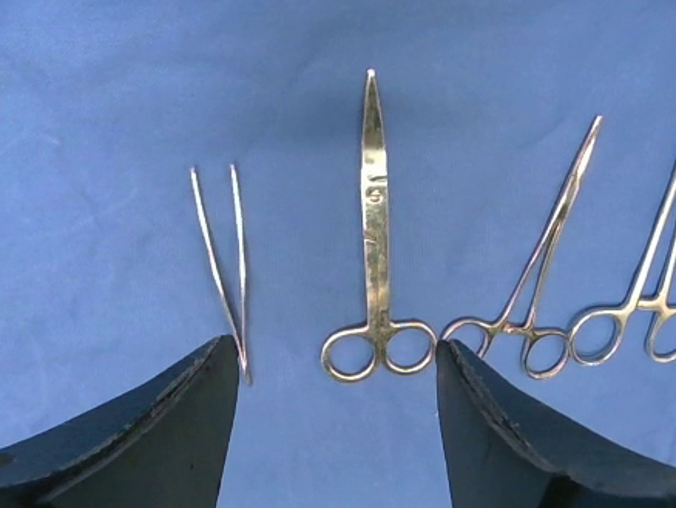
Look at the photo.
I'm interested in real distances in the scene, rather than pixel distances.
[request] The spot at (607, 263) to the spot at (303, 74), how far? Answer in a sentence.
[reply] From the spot at (607, 263) to the spot at (303, 74) it is 15.5 centimetres.
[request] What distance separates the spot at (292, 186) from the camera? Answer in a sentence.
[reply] Relative to the camera, the spot at (292, 186) sits at a depth of 23.8 centimetres.
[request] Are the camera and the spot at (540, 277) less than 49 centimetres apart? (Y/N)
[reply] Y
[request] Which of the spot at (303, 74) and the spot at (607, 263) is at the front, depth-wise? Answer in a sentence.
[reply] Of the two, the spot at (303, 74) and the spot at (607, 263), the one nearest the camera is the spot at (303, 74).
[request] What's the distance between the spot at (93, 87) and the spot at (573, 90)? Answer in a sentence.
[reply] From the spot at (93, 87) to the spot at (573, 90) it is 17.6 centimetres.
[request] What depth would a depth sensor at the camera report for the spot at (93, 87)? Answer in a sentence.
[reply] The range from the camera to the spot at (93, 87) is 21.6 centimetres.
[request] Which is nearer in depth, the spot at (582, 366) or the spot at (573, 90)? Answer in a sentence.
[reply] The spot at (582, 366) and the spot at (573, 90) differ in depth, and the closer of them is the spot at (573, 90).
